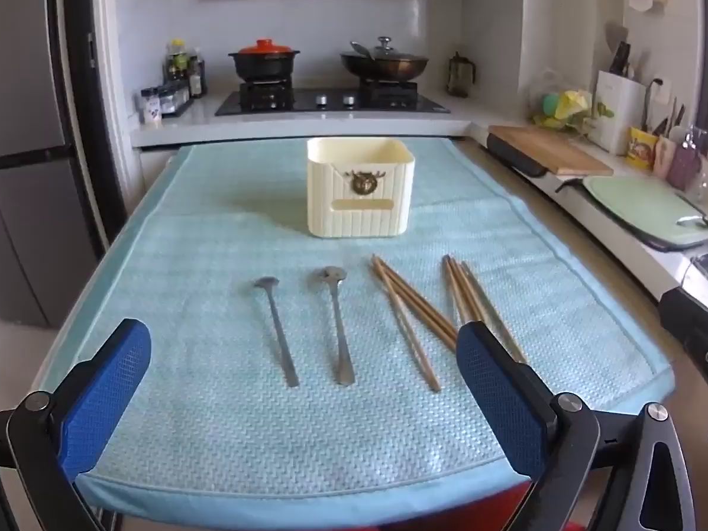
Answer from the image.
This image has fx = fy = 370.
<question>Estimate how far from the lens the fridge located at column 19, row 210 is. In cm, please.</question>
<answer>100.6 centimeters</answer>
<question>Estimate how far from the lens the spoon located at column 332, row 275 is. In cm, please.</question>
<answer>48.6 centimeters</answer>
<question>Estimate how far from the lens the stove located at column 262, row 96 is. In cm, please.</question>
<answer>118.0 centimeters</answer>
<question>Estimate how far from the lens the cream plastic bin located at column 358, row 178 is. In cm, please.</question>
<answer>51.7 centimeters</answer>
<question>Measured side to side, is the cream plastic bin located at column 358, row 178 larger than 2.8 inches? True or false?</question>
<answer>True</answer>
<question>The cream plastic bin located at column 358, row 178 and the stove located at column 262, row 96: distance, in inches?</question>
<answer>30.8 inches</answer>
